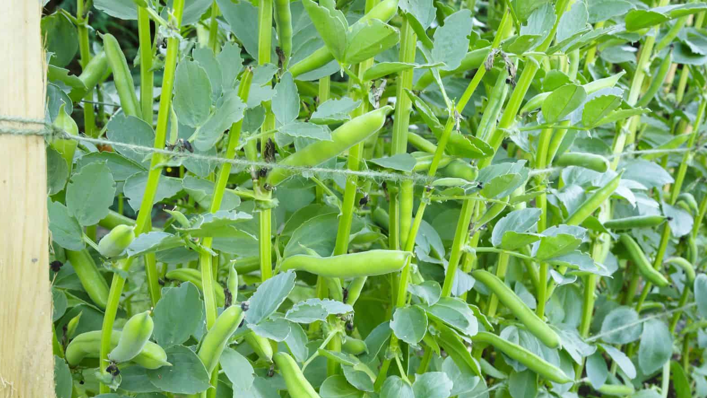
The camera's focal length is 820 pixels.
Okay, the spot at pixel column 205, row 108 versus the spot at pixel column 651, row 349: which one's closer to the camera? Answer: The spot at pixel column 205, row 108 is closer.
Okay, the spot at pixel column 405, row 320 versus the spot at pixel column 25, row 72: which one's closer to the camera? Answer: The spot at pixel column 25, row 72 is closer.
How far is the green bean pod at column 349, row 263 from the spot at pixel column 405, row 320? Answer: The distance is about 4.4 inches.
